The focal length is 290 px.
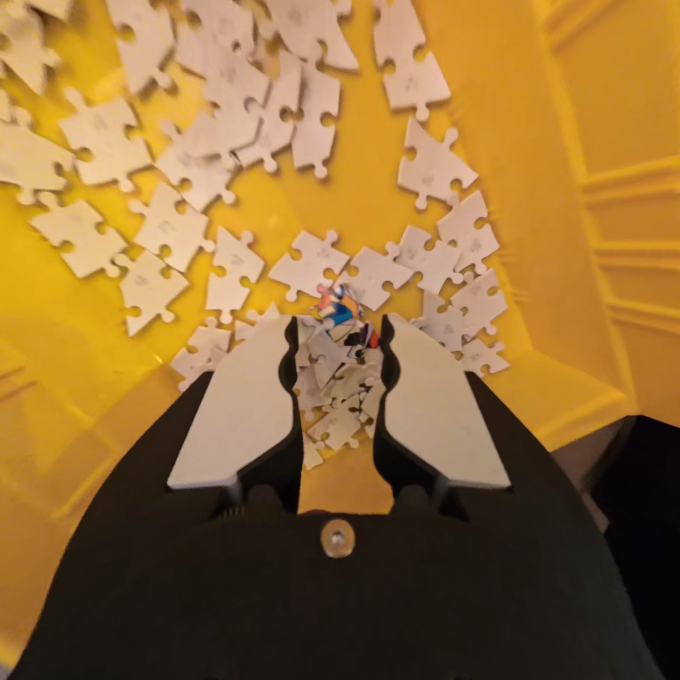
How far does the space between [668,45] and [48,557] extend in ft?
0.674

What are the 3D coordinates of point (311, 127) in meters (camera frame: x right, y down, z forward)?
(-0.012, -0.090, 0.121)

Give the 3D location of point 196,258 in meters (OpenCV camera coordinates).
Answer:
(-0.069, -0.039, 0.136)

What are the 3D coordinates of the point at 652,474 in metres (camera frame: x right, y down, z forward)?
(0.223, 0.096, 0.203)

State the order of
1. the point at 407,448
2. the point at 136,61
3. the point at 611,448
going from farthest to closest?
the point at 611,448, the point at 136,61, the point at 407,448

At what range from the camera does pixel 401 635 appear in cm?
3.9

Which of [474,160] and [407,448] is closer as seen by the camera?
[407,448]

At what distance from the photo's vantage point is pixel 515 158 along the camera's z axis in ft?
0.362

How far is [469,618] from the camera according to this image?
0.133 ft

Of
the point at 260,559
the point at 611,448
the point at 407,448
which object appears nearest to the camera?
the point at 260,559

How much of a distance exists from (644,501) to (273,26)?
1.149ft

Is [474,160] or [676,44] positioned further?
[474,160]

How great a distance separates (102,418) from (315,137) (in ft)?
0.479

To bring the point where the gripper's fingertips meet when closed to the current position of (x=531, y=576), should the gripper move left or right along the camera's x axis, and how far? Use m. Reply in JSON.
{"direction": "right", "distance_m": 0.030}

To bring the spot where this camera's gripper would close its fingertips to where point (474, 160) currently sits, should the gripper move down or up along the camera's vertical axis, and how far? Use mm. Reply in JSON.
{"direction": "up", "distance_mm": 71}

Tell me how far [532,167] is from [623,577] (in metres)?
0.328

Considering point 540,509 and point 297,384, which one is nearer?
point 540,509

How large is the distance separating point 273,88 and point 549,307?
0.156m

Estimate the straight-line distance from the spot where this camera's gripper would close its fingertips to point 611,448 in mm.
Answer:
237

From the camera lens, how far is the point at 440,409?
0.256 ft

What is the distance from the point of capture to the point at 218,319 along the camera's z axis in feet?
0.482

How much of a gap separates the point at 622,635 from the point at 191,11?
0.202m

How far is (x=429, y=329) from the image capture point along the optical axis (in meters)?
0.159

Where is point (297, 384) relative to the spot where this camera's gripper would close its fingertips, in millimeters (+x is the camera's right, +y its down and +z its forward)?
(-24, 35, 20)

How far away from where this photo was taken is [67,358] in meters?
0.113

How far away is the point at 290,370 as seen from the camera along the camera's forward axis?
103 millimetres

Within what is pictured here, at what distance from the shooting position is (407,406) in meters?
0.079
